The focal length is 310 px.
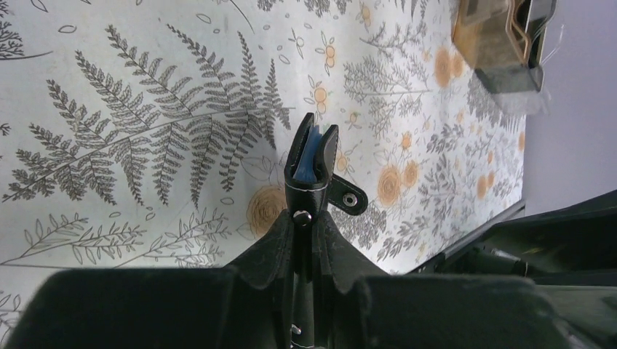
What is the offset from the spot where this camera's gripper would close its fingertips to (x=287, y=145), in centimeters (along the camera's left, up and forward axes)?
(1.4, 4.2, 7.9)

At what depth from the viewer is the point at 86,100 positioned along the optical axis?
146mm

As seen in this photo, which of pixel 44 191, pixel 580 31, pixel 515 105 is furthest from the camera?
pixel 580 31

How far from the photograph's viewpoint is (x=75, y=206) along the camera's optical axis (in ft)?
0.479

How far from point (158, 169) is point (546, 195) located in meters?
0.742

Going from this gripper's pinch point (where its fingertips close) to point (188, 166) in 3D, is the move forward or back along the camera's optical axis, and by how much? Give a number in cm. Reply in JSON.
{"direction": "forward", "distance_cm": 3.1}

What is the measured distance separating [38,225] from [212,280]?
15.3 centimetres

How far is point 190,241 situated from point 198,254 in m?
0.010

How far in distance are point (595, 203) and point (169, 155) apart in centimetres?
22.8

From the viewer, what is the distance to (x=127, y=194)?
16.1 cm

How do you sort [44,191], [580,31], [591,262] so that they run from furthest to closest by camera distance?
[580,31] → [591,262] → [44,191]

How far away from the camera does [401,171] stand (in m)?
0.333

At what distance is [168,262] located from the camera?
177 millimetres

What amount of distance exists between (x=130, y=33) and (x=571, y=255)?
0.854 ft

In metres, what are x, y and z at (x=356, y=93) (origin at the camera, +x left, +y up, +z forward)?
(-0.040, 0.074, 0.274)

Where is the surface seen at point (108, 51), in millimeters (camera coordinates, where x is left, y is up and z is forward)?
(97, 61, 150)

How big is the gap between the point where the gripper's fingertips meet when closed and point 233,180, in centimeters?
7.2

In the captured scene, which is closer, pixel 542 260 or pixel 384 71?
pixel 542 260

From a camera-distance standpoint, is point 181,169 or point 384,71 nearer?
point 181,169

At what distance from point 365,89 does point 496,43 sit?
0.206 m

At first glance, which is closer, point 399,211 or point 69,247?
point 69,247

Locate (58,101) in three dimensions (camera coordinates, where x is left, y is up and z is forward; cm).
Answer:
(11.3, 3.4, 13.9)

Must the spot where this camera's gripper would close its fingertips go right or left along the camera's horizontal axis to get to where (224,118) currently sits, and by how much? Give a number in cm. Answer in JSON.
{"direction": "left", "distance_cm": 5.1}

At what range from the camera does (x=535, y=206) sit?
0.659 m

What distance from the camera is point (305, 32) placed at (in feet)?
0.754

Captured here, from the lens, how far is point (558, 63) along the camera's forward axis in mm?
595

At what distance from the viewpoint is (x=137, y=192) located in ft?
0.537
